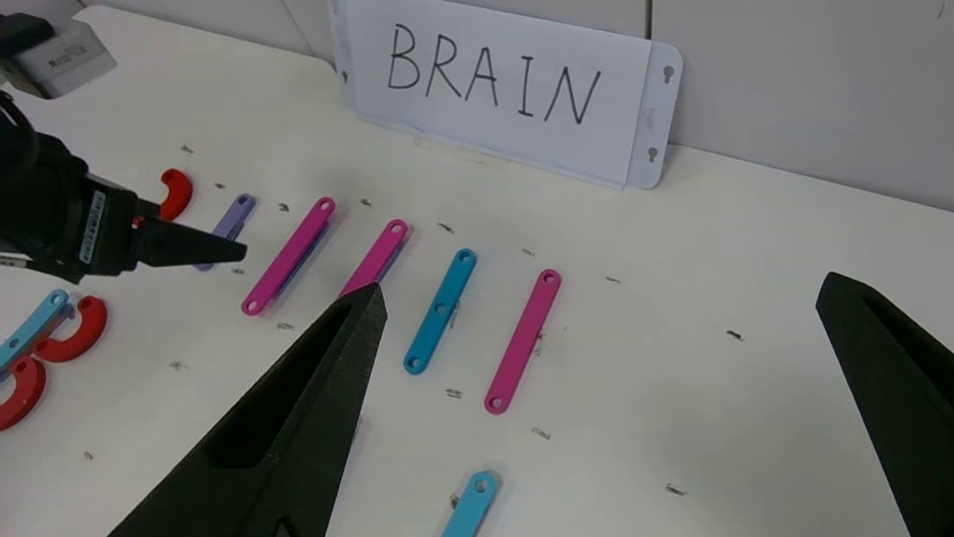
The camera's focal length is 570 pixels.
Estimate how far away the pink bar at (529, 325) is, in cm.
47.1
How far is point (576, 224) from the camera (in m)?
0.498
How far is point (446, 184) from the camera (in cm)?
53.5
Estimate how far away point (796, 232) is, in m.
0.466
